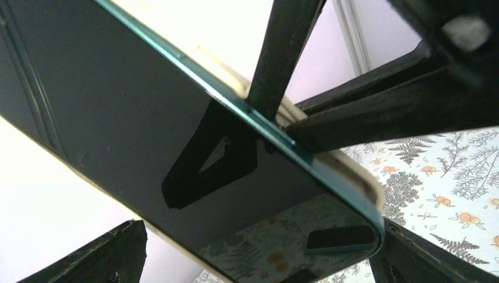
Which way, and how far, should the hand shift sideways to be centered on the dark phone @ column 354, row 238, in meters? right by 0.033
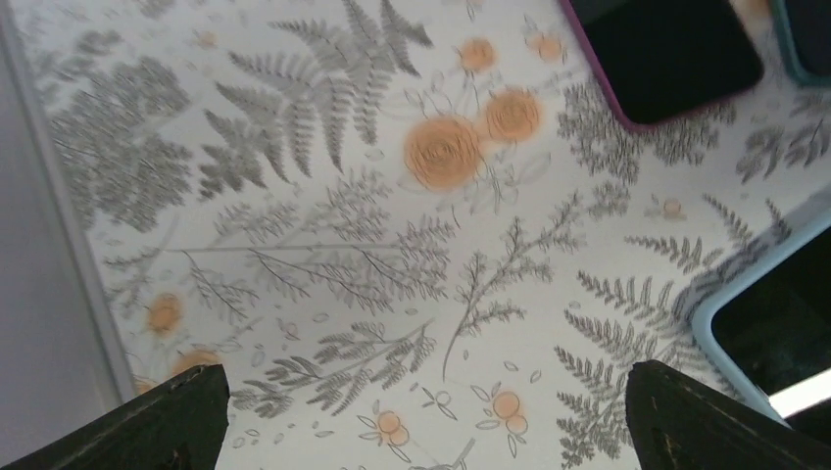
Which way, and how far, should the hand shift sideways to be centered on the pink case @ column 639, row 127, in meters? right by 0.106
